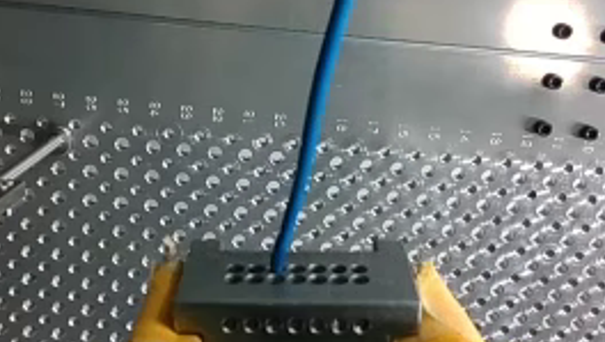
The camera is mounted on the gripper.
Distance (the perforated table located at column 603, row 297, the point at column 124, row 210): 33 centimeters.
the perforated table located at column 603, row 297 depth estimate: 48 centimeters.
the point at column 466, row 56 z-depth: 43 centimeters.
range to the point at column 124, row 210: 45 centimeters.
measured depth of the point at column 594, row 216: 47 centimeters.
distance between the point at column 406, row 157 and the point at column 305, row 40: 10 centimeters.
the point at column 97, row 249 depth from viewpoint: 46 centimeters.
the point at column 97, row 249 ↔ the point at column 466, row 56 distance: 27 centimeters.
